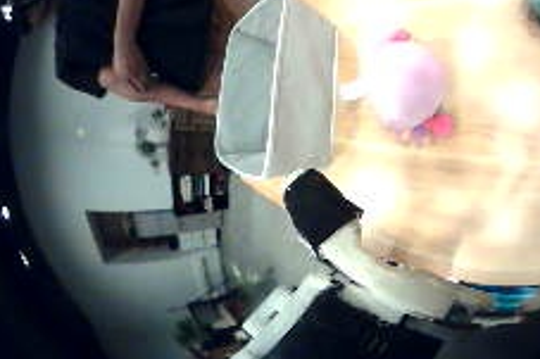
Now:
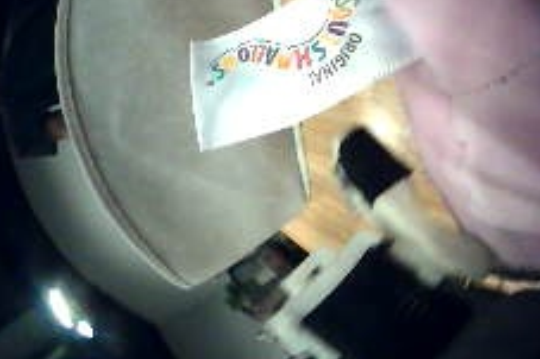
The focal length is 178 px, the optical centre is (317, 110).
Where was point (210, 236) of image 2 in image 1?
[295, 145]
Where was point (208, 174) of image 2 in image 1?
[306, 117]
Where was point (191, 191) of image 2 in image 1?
[299, 119]
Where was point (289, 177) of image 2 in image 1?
[326, 140]
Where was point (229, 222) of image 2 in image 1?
[303, 143]
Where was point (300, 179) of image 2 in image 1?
[330, 145]
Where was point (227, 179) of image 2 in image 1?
[310, 123]
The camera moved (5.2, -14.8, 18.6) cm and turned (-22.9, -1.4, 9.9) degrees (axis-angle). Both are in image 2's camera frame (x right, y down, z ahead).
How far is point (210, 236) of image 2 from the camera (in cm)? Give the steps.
Same point in image 1: (295, 145)
Lens distortion: too large to triangulate
Estimated depth ≈ 10.3 cm
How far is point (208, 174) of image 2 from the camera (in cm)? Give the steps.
Same point in image 1: (306, 117)
Lens distortion: too large to triangulate
Estimated depth ≈ 10.3 cm
